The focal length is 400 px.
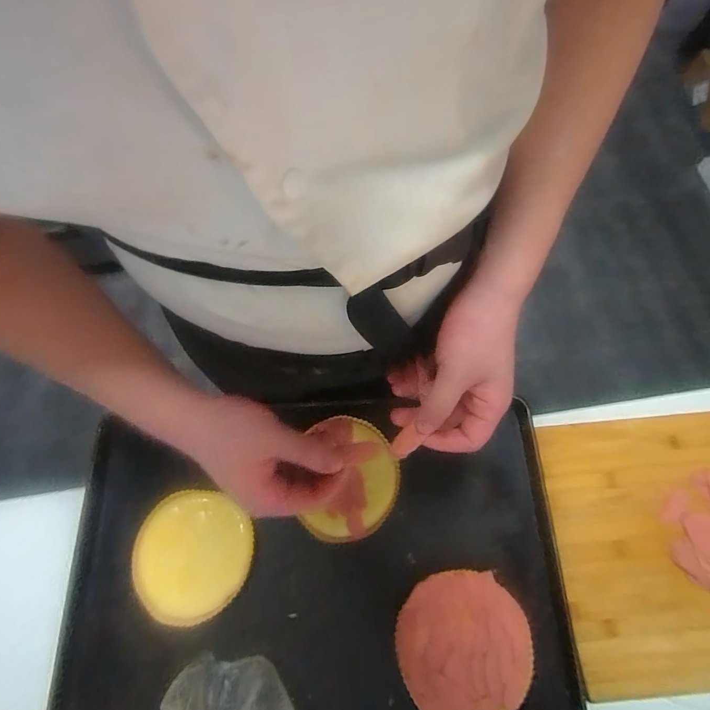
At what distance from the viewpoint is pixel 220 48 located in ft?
0.427

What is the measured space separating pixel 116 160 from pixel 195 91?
0.047 meters

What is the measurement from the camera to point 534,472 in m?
0.551

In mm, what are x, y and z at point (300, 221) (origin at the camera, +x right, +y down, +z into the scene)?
(-26, -64, 185)

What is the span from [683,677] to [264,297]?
621 millimetres

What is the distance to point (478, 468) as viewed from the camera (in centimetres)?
56.5

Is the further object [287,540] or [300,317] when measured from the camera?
[287,540]

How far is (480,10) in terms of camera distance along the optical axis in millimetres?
154

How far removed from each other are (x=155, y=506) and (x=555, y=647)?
0.516 meters

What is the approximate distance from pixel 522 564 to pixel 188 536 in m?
0.426

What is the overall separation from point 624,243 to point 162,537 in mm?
2439

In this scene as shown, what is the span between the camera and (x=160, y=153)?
0.507 ft

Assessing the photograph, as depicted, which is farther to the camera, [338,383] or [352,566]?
[352,566]

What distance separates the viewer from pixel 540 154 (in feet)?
0.892

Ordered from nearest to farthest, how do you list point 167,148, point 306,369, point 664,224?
point 167,148 → point 306,369 → point 664,224

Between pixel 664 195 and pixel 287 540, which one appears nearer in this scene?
pixel 287 540

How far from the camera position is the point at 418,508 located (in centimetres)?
55.5

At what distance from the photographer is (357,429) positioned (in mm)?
566

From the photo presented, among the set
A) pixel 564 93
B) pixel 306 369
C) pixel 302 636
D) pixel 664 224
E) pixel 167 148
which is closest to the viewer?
pixel 167 148

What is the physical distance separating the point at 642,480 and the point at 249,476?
20.32 inches

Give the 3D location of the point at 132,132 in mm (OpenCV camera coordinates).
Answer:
(-84, -84, 144)

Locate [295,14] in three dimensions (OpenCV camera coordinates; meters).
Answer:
(-0.021, -0.122, 0.134)

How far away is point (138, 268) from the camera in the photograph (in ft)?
1.036
